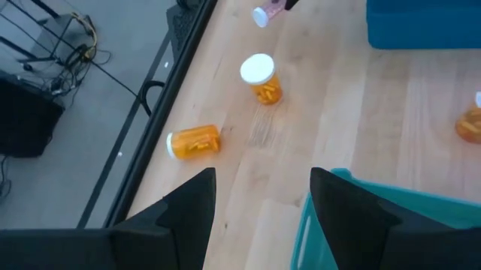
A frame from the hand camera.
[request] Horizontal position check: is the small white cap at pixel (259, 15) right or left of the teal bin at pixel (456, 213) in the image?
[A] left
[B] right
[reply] A
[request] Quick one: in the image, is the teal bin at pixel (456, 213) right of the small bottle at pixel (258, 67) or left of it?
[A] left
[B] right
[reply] B
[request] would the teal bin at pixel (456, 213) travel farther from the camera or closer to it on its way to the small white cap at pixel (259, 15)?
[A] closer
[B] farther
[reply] B
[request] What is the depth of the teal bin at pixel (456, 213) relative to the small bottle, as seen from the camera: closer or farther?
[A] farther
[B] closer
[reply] B
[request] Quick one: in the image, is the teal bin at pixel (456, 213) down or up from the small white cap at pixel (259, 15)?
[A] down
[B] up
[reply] A
